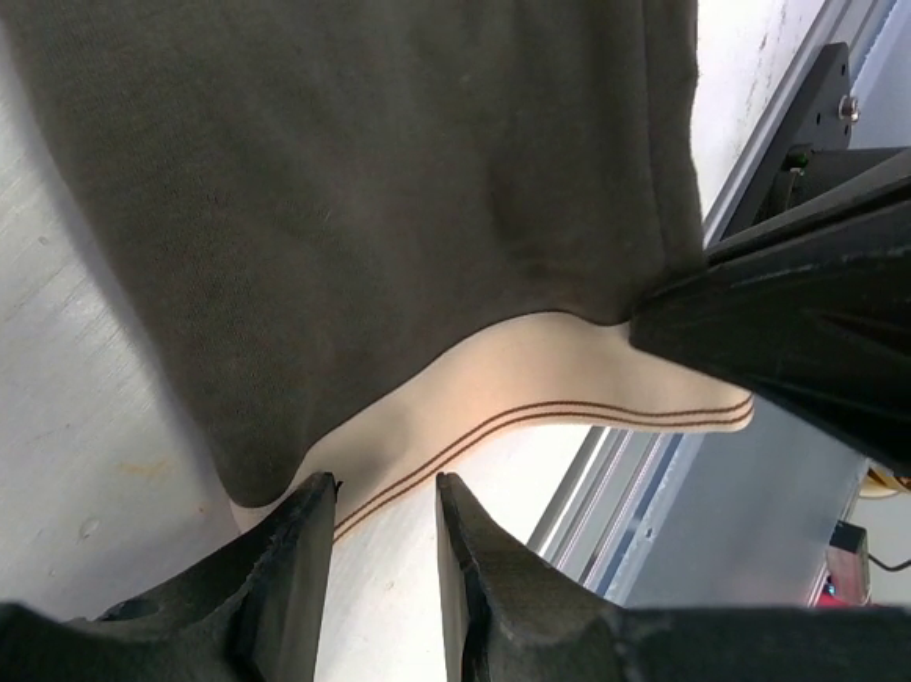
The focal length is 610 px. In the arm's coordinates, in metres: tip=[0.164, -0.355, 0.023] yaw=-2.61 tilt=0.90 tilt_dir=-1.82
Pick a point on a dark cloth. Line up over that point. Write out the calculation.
Dark cloth: at (323, 188)
Where the gripper would land: (352, 465)
Gap right in the image ≈ -0.010 m
Gap up in the image ≈ 0.067 m
Image right, in the arm's axes = (cos(yaw), sin(yaw)) = (cos(-2.61), sin(-2.61)) = (-0.862, -0.507)
Image up, in the arm's axes = (-sin(yaw), cos(yaw)) = (0.507, -0.862)
Move = gap right × image right + gap up × image up = -0.010 × (-0.862, -0.507) + 0.067 × (0.507, -0.862) = (0.043, -0.053) m
Goal = tip + move = (0.164, -0.355) + (0.043, -0.053) = (0.207, -0.408) m
Length of the move = √(0.043² + (-0.053)²) = 0.068 m
Lined up before the move (within 0.02 m)? 0.068 ≥ 0.02, so no
